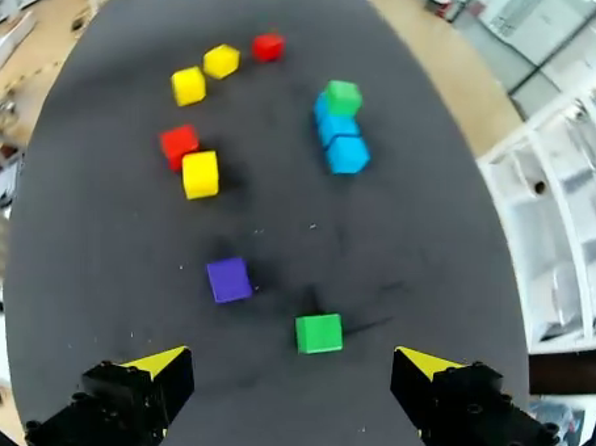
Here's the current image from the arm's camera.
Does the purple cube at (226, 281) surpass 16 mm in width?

Yes.

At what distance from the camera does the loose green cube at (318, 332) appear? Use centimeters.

I'd say 21.7 cm.

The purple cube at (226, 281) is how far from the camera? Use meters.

Around 0.208 m.

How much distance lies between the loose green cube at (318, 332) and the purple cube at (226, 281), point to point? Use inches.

Close to 3.3 in.

